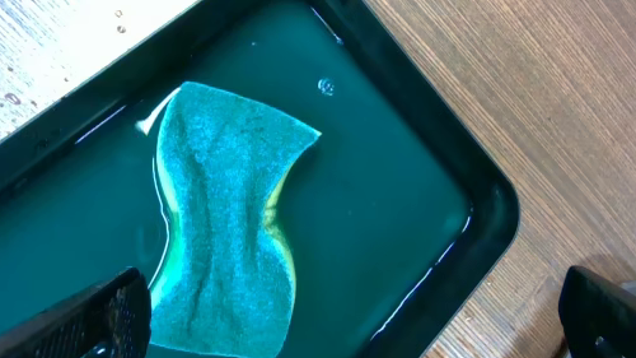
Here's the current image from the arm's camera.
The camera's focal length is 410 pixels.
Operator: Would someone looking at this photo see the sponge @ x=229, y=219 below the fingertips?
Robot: No
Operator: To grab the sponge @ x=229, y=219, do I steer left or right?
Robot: Left
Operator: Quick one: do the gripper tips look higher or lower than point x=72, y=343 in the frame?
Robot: Higher
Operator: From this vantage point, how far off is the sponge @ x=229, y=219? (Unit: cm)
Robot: 17.7 cm
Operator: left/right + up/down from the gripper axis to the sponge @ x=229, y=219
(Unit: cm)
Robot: 5.3 cm to the left, then 3.5 cm down
